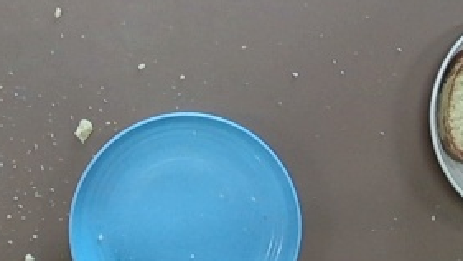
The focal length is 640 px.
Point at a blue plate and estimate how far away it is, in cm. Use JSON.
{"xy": [185, 213], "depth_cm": 56.1}
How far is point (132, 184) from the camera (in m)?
0.56
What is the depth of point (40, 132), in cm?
56.2
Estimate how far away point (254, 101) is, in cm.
57.0
